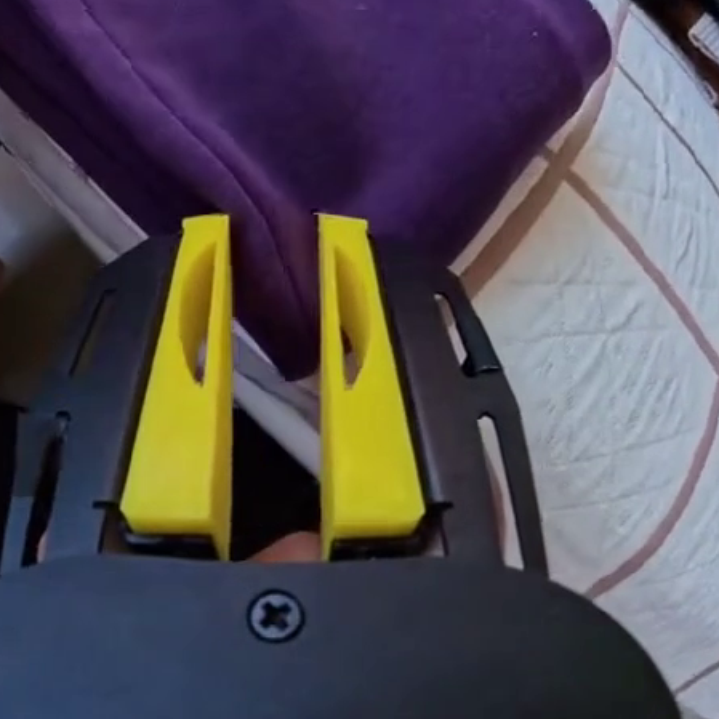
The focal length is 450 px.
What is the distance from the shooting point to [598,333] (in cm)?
19.3

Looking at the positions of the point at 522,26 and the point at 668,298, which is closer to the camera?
the point at 522,26

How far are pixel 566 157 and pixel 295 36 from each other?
0.151 meters

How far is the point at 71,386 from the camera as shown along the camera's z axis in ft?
0.231

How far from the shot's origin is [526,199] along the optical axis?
18.8 cm

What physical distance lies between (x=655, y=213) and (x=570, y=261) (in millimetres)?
97

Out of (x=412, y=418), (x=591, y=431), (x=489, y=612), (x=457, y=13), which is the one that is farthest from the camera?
(x=591, y=431)

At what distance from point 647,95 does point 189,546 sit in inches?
16.16

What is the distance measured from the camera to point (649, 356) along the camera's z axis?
204 millimetres

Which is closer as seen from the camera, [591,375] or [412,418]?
[412,418]

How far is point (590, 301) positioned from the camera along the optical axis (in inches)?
7.63

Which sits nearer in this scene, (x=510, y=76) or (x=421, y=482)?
(x=421, y=482)

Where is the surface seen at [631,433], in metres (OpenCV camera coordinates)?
(0.130, 0.039, 0.197)

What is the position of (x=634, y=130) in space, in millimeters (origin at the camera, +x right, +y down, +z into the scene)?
(192, -142, 247)

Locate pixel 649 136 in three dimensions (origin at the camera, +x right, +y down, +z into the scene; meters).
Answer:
(0.210, -0.143, 0.256)

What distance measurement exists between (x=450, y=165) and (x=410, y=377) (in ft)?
0.298

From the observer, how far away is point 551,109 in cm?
15.0

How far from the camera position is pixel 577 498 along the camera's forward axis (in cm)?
19.2

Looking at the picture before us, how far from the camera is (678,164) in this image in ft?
0.875

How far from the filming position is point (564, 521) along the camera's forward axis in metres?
0.194

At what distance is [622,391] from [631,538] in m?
0.077

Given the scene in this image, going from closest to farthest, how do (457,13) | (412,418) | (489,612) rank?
(489,612)
(412,418)
(457,13)
